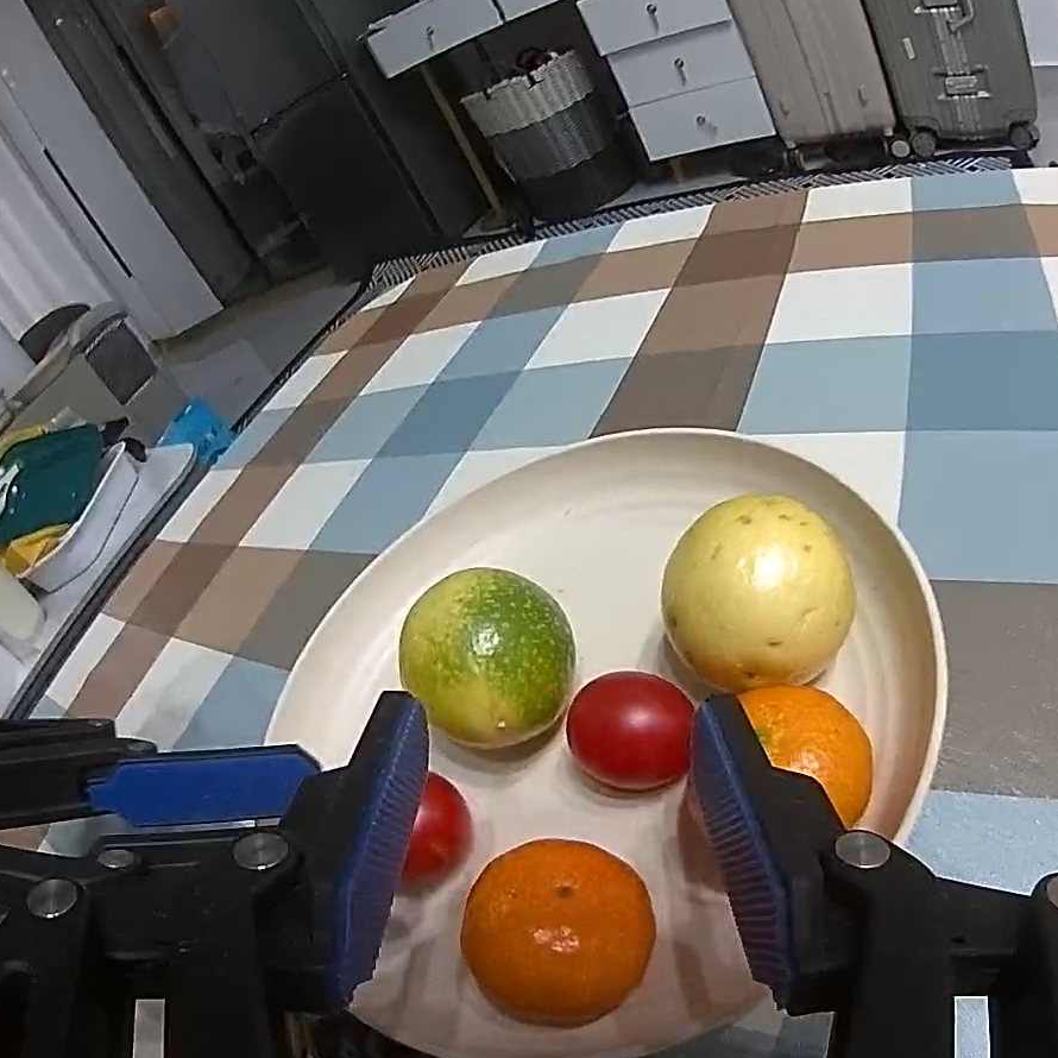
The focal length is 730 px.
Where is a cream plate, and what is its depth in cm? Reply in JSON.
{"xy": [593, 518], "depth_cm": 29.6}
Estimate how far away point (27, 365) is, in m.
1.552
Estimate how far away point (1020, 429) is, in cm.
24.9
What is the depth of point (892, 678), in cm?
19.3
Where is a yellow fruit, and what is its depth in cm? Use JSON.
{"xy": [759, 583], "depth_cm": 18.6}
